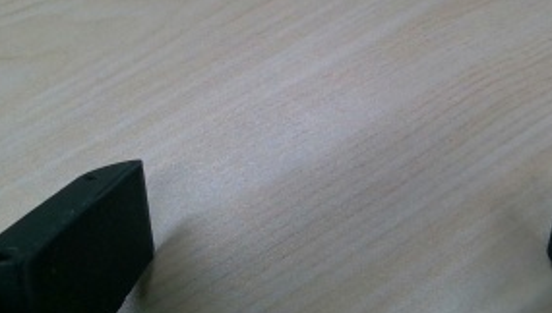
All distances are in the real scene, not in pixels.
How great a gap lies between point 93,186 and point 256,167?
0.06 metres

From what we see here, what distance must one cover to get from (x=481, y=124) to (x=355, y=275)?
68 mm

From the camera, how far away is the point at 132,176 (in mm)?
91

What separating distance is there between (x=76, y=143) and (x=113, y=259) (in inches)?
3.13

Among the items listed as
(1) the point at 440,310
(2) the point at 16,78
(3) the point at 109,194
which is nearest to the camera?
(3) the point at 109,194

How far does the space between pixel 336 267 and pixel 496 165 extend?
64 mm

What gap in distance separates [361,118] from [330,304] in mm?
62

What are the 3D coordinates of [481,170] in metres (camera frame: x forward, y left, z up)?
(0.134, -0.068, -0.005)

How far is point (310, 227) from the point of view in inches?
5.18

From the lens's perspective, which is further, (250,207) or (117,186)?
(250,207)

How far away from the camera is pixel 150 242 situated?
0.336 ft

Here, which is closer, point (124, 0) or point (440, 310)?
point (440, 310)

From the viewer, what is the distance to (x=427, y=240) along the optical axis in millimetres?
126

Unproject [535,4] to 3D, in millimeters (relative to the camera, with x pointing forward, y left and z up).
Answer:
(159, -104, 61)

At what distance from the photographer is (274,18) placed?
6.51 inches

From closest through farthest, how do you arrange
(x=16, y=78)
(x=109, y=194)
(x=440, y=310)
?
(x=109, y=194) < (x=440, y=310) < (x=16, y=78)

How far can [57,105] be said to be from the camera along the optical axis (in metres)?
0.16

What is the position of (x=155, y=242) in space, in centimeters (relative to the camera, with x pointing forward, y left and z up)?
(13.3, 3.7, -2.7)

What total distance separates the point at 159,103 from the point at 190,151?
0.91 inches

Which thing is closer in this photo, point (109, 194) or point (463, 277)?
point (109, 194)

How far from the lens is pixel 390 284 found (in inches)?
4.81

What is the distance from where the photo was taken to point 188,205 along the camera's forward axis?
0.452ft

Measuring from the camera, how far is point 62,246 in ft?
0.23
